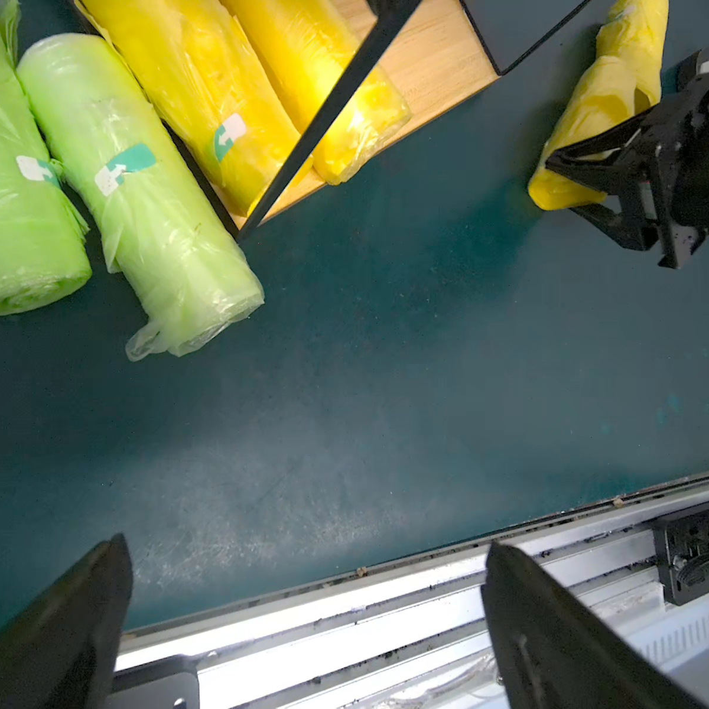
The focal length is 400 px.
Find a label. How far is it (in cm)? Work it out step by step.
Location: (135, 158)
Opposite edges: (97, 185), (150, 150)
Span in the image = √((150 - 97)² + (185 - 150)²) = 64 px
Real span ≈ 2.8 cm
Distance from the camera = focal length × real span / span in the image = 400 × 2.8 / 64 = 17.5 cm
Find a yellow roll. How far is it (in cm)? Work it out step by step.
Location: (182, 45)
Opposite edges: (157, 110), (248, 43)
Span in the image = √((248 - 157)² + (110 - 43)²) = 113 px
Real span ≈ 5.3 cm
Distance from the camera = focal length × real span / span in the image = 400 × 5.3 / 113 = 18.8 cm
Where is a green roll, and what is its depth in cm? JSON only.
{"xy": [9, 227], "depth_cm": 15.6}
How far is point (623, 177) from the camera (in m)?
0.25
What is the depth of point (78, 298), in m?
0.21
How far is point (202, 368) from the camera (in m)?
0.23
